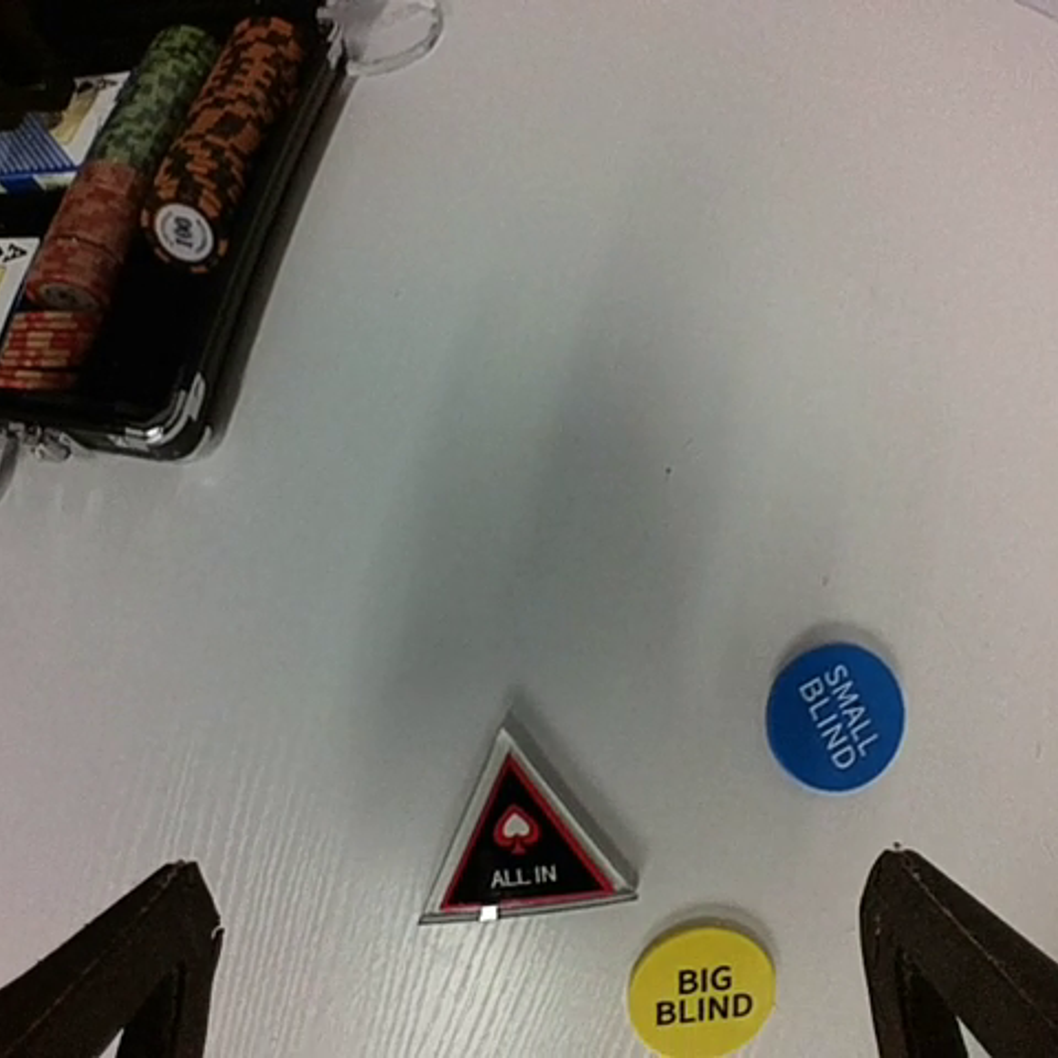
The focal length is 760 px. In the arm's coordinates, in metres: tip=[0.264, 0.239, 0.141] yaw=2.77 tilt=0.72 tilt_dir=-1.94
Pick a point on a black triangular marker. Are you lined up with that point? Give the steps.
Black triangular marker: at (527, 854)
Going straight down, the gripper lands at: (537, 811)
Gap right in the image ≈ -0.003 m
Gap up in the image ≈ -0.013 m
Image right, in the arm's axes = (cos(yaw), sin(yaw)) = (cos(2.77), sin(2.77)) = (-0.932, 0.363)
Image up, in the arm's axes = (-sin(yaw), cos(yaw)) = (-0.363, -0.932)
Move = gap right × image right + gap up × image up = -0.003 × (-0.932, 0.363) + (-0.013) × (-0.363, -0.932) = (0.008, 0.011) m
Goal = tip + move = (0.264, 0.239) + (0.008, 0.011) = (0.272, 0.250) m
Length of the move = √(0.008² + 0.011²) = 0.014 m
Lined up (within 0.02 m)? 0.014 < 0.02, so yes
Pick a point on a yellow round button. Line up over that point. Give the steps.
Yellow round button: at (704, 981)
Going straight down, the gripper lands at: (537, 811)
Gap right in the image ≈ 0.054 m
Gap up in the image ≈ -0.062 m
Image right, in the arm's axes = (cos(yaw), sin(yaw)) = (cos(2.77), sin(2.77)) = (-0.932, 0.363)
Image up, in the arm's axes = (-sin(yaw), cos(yaw)) = (-0.363, -0.932)
Move = gap right × image right + gap up × image up = 0.054 × (-0.932, 0.363) + (-0.062) × (-0.363, -0.932) = (-0.028, 0.077) m
Goal = tip + move = (0.264, 0.239) + (-0.028, 0.077) = (0.236, 0.316) m
Length of the move = √((-0.028)² + 0.077²) = 0.082 m
Lined up already (within 0.02 m)? 0.082 ≥ 0.02, so no
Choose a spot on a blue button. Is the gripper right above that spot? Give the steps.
Blue button: at (836, 699)
Going straight down, the gripper lands at: (537, 811)
Gap right in the image ≈ 0.100 m
Gap up in the image ≈ 0.032 m
Image right, in the arm's axes = (cos(yaw), sin(yaw)) = (cos(2.77), sin(2.77)) = (-0.932, 0.363)
Image up, in the arm's axes = (-sin(yaw), cos(yaw)) = (-0.363, -0.932)
Move = gap right × image right + gap up × image up = 0.100 × (-0.932, 0.363) + 0.032 × (-0.363, -0.932) = (-0.105, 0.006) m
Goal = tip + move = (0.264, 0.239) + (-0.105, 0.006) = (0.159, 0.245) m
Length of the move = √((-0.105)² + 0.006²) = 0.105 m
Lined up (within 0.02 m)? 0.105 ≥ 0.02, so no
